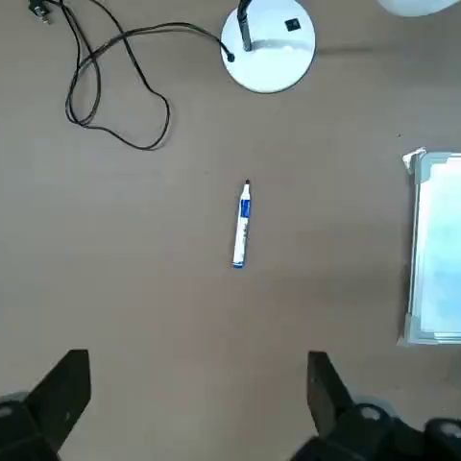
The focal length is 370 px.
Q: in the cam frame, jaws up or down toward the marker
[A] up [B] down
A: A
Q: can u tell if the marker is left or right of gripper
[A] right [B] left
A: A
